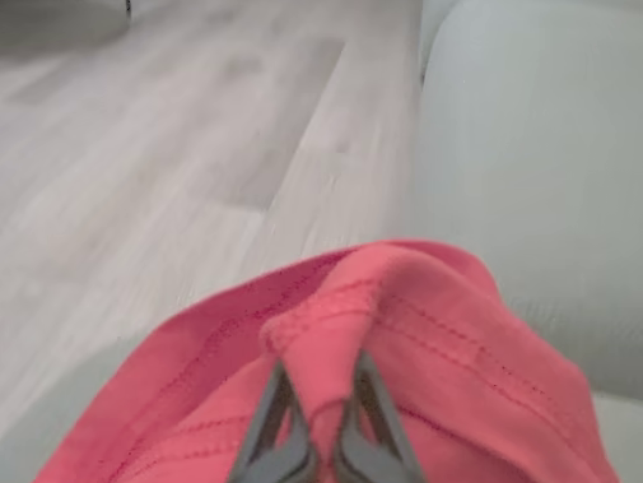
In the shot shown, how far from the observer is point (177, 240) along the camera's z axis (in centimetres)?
108.4

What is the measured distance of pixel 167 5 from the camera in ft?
7.739

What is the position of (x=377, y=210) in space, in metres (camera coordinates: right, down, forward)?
(0.110, -0.057, 1.231)

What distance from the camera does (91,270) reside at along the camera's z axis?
99.4 cm

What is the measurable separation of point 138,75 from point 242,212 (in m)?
0.756

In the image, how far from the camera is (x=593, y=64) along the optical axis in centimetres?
89.3

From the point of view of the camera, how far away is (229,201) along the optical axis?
3.982 feet

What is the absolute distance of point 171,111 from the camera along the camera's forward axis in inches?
60.97

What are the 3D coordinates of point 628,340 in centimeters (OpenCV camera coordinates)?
(23.1, 7.5, 46.0)

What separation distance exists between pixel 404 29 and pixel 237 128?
3.678 feet

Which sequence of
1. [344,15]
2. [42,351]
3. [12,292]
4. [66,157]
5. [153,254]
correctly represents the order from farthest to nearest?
1. [344,15]
2. [66,157]
3. [153,254]
4. [12,292]
5. [42,351]

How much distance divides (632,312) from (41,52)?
1.789 meters

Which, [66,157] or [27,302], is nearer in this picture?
[27,302]

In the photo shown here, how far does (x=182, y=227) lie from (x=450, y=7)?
2.573ft

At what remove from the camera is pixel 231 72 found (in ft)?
5.972

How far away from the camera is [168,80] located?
5.653 ft

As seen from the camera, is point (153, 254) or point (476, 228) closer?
point (476, 228)
